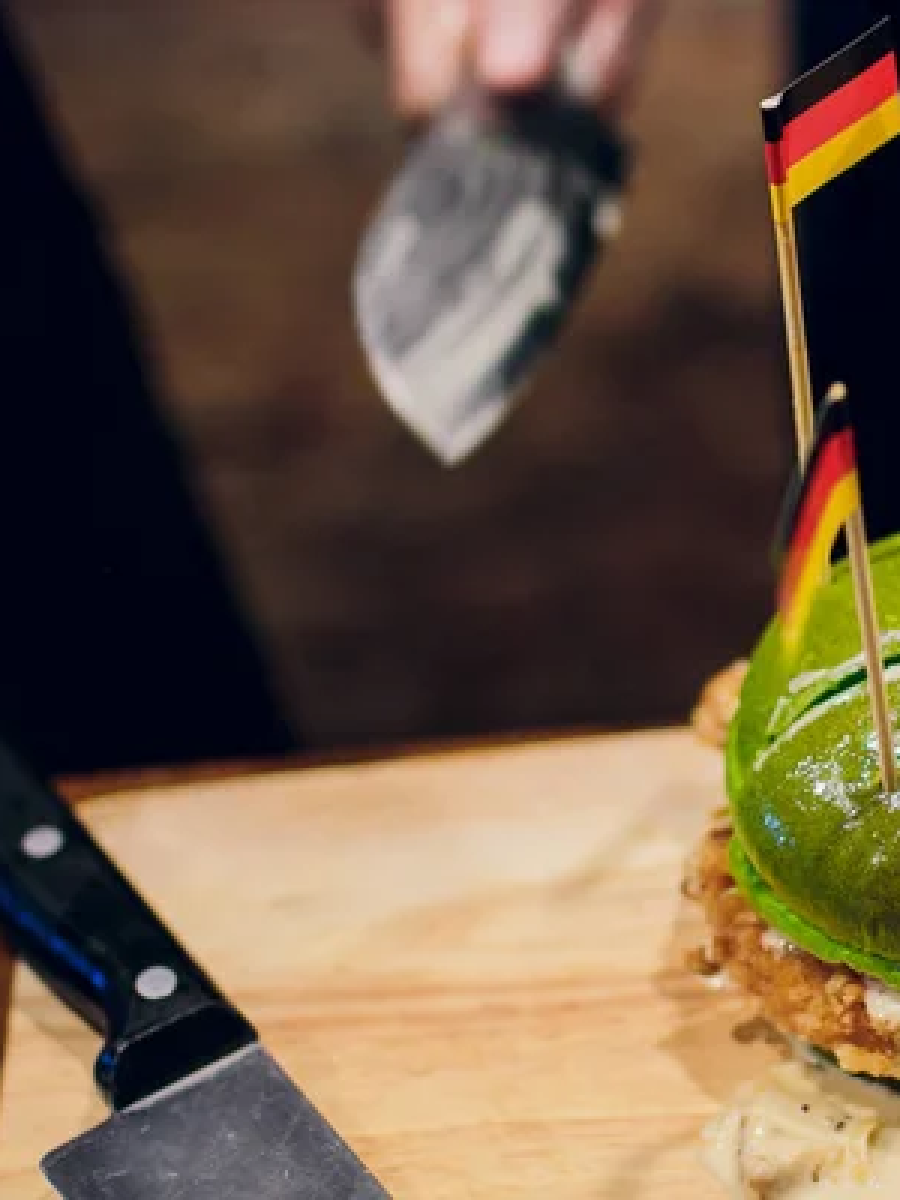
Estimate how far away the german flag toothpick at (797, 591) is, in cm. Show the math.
Endpoints: (833, 383), (887, 791)
Real span ≈ 6.4 cm
Span in pixels = sqrt((887 - 833)^2 + (791 - 383)^2) = 412 px
Focal length ≈ 2670 px
Depth = focal length * real span / span in pixels = 2670 * 6.4 / 412 = 41.5 cm
